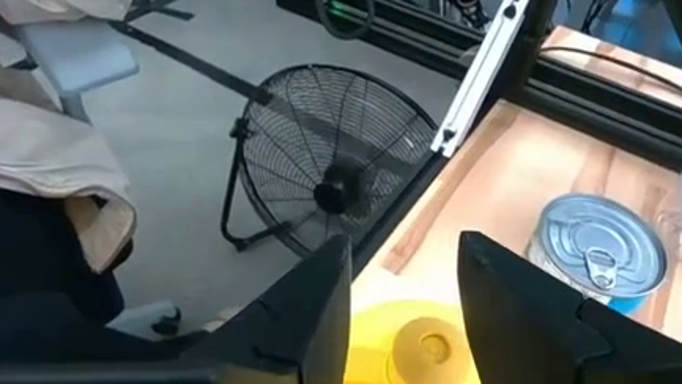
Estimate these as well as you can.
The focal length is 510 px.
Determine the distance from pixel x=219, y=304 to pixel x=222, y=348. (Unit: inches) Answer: Estimated: 49.3 inches.
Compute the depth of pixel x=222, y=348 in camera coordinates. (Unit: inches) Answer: 2.5 inches, roughly.
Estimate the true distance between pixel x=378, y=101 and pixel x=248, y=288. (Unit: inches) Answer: 23.7 inches or so.
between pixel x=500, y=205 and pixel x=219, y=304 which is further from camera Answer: It's pixel x=219, y=304.
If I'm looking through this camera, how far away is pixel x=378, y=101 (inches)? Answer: That's 38.3 inches.
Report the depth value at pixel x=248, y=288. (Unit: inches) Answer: It's 50.9 inches away.
